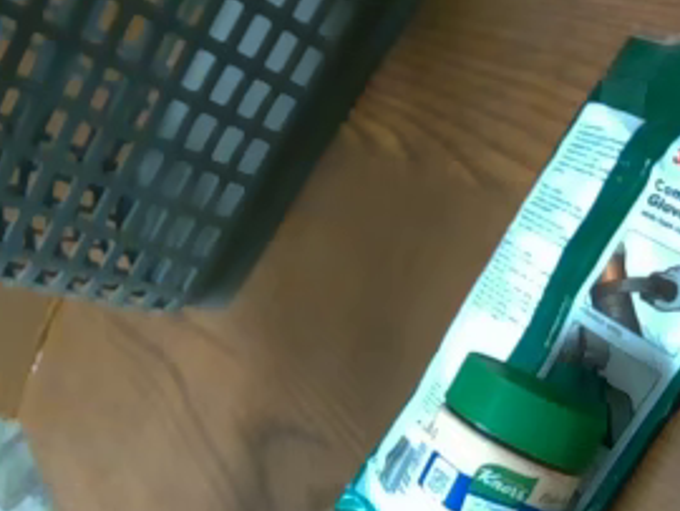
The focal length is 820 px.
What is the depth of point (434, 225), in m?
0.49
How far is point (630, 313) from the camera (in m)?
0.35
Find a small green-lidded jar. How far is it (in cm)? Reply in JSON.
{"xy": [507, 451], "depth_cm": 32.3}
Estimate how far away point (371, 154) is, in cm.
56.3
